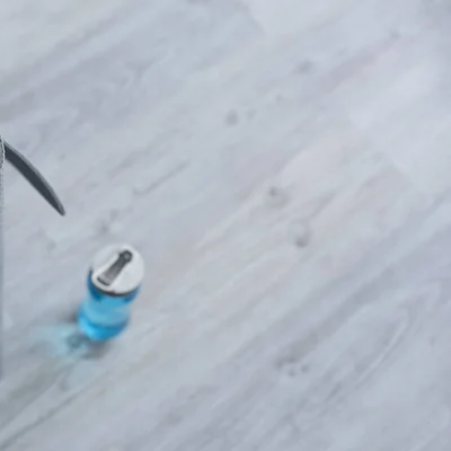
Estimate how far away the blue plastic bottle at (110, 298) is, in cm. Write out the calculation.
Edge pixels: (125, 244), (93, 339)
Real span ≈ 13.6 cm
Apparent span = √((125 − 93)² + (339 − 244)²) = 100 px
Focal length ≈ 900 px
Distance = focal length × real span / apparent span = 900 × 13.6 / 100 = 122.4 cm
